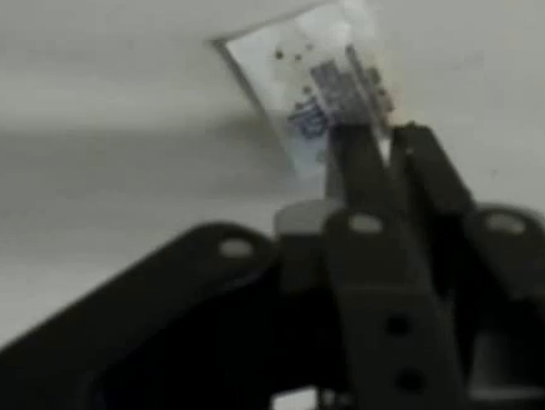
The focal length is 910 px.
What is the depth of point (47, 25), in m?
0.173
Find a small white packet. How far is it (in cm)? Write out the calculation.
Pixel: (307, 60)
Endpoints: (262, 111), (380, 47)
Apparent span = √((380 - 262)² + (111 - 47)²) = 134 px
True span ≈ 2.6 cm
Distance = focal length · true span / apparent span = 910 · 2.6 / 134 = 17.7 cm
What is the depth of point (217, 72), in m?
0.177
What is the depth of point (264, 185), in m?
0.193
